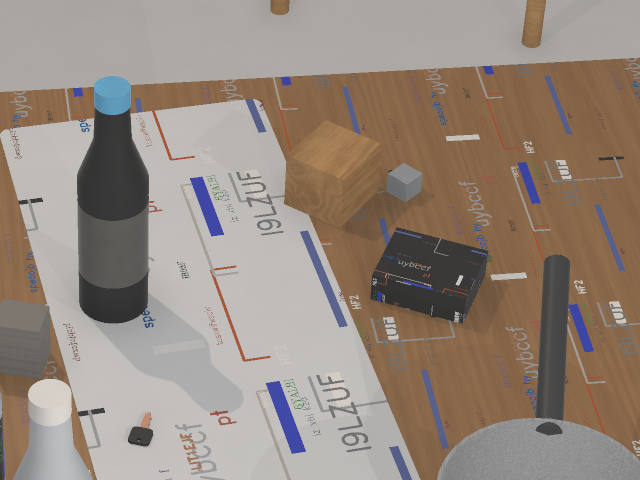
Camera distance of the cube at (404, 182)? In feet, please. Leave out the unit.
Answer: 7.3
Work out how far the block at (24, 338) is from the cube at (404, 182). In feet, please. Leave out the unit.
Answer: 1.4
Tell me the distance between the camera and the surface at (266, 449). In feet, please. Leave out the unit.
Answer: 6.5
